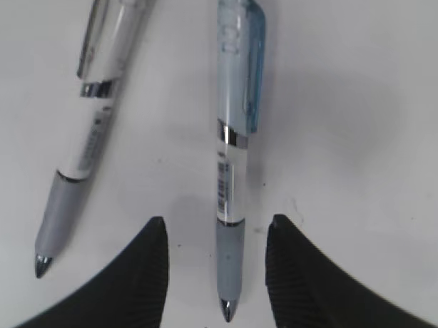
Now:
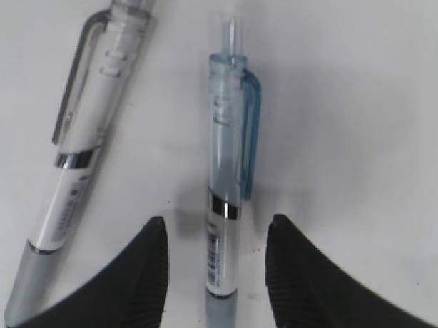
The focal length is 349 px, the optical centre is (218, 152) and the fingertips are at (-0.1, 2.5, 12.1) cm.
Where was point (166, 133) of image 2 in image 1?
[179, 67]
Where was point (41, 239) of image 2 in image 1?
[69, 168]
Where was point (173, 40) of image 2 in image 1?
out of view
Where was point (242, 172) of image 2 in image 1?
[248, 103]
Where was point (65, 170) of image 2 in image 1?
[89, 99]
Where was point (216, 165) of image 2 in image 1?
[224, 94]
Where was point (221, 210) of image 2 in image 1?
[229, 138]
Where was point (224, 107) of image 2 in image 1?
[231, 35]
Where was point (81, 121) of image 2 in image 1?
[103, 51]
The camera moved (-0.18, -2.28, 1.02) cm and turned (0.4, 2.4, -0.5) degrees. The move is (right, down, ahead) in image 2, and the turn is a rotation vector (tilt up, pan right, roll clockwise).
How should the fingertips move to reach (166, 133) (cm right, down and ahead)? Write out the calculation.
In image 1: (179, 67)
Lens distortion: small
With the camera's turn undone = (179, 67) rotated by (-0.4, -2.4, 0.5) degrees = (165, 69)
Parallax in y = 69 − 133 = -64 px
Pixels from centre = 69 − 152 = -83 px
Depth = (focal length × move down − pixels from centre × move ahead) ÷ parallax = (349 × (-2.28) − (-83) × 1.02) ÷ (-64) = (-795.72 − (-84.66)) ÷ (-64) = -711.06 ÷ (-64) = 11.1 cm
Right of the camera = (x − centre x) × depth ÷ focal length = (166 − 218) × 11.1 ÷ 349 = -1.7 cm
Down from the camera = (y − centre y) × depth ÷ focal length = (133 − 152) × 11.1 ÷ 349 = -0.6 cm
From the fingertips = (right, down, depth) − fingertips = (-1.7, -0.6, 11.1) − (-0.1, 2.5, 12.1) = (-1.6, -3.1, -1.0) cm
Between the fingers? no
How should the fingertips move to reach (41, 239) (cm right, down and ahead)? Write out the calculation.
In image 1: (69, 168)
Lens distortion: small
With the camera's turn undone = (69, 168) rotated by (-0.4, -2.4, 0.5) degrees = (51, 169)
Parallax in y = 169 − 239 = -70 px
Pixels from centre = 169 − 152 = 17 px
Depth = (focal length × move down − pixels from centre × move ahead) ÷ parallax = (349 × (-2.28) − 17 × 1.02) ÷ (-70) = (-795.72 − 17.34) ÷ (-70) = -813.06 ÷ (-70) = 11.6 cm
Right of the camera = (x − centre x) × depth ÷ focal length = (41 − 218) × 11.6 ÷ 349 = -5.9 cm
Down from the camera = (y − centre y) × depth ÷ focal length = (239 − 152) × 11.6 ÷ 349 = 2.9 cm
From the fingertips = (right, down, depth) − fingertips = (-5.9, 2.9, 11.6) − (-0.1, 2.5, 12.1) = (-5.8, 0.4, -0.5) cm
Between the fingers? no
